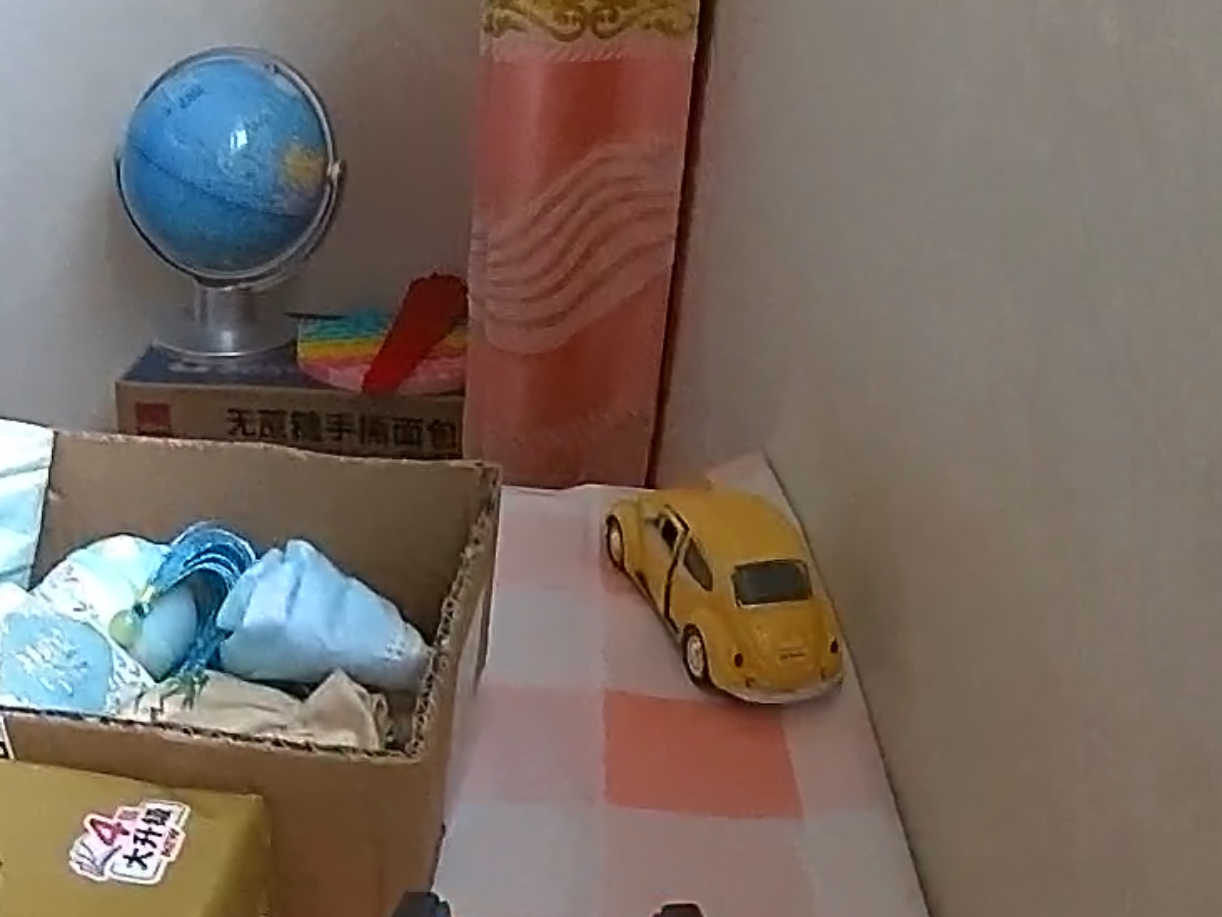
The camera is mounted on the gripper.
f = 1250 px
Query: Please state which is smaller in reality, the yellow toy car or the globe.
A: the yellow toy car B: the globe
Result: A
Query: How must the globe at x=227, y=169 translate in the camera frame (left/right, up/down, forward/back) to arrive where the yellow toy car at x=720, y=562 is?
A: left by 0.337 m, down by 0.385 m and back by 0.611 m B: right by 0.337 m, up by 0.385 m and back by 0.611 m C: right by 0.337 m, down by 0.385 m and back by 0.611 m D: left by 0.337 m, up by 0.385 m and back by 0.611 m
Result: C
